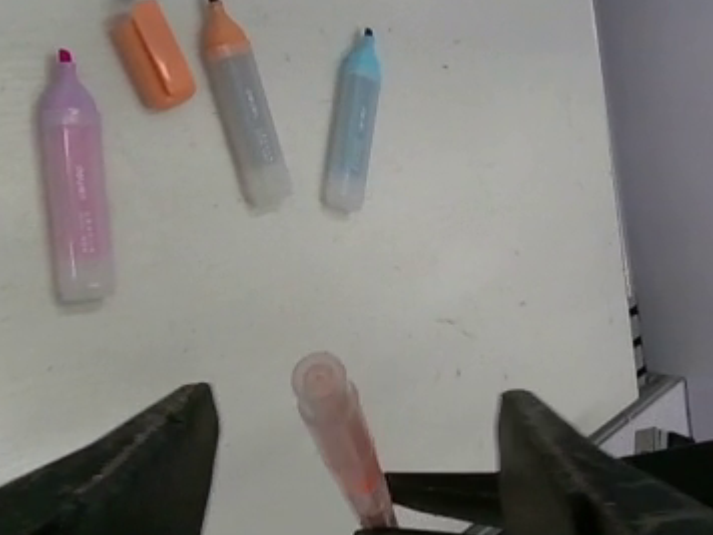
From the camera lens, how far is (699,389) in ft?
2.341

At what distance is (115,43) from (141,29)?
0.66 inches

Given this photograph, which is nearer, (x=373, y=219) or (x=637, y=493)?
(x=637, y=493)

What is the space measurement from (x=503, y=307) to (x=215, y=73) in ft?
0.872

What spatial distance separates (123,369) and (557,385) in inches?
14.04

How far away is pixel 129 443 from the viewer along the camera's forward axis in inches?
4.35

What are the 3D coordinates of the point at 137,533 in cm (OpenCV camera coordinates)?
(-2.9, 3.6, 10.4)

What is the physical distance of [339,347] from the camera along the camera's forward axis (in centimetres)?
44.3

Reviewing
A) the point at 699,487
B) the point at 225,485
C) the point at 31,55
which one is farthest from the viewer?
the point at 225,485

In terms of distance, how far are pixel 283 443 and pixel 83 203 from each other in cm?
16.3

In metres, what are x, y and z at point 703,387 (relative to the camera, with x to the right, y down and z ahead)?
(0.322, 0.111, 0.710)

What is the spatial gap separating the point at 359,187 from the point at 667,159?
1.179ft

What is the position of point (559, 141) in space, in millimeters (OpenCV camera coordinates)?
(154, -95, 597)

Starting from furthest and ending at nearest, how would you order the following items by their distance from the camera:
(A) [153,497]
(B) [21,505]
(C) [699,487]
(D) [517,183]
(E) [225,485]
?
(D) [517,183]
(E) [225,485]
(C) [699,487]
(A) [153,497]
(B) [21,505]

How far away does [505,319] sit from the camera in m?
0.549

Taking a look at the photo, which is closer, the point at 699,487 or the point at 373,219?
the point at 699,487

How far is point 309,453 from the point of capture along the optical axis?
1.401 feet

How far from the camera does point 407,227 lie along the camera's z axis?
0.481 meters

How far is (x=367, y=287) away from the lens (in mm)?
458

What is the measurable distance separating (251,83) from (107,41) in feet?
0.226

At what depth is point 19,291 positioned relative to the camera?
324 mm

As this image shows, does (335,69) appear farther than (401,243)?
No

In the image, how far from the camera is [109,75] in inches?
13.87
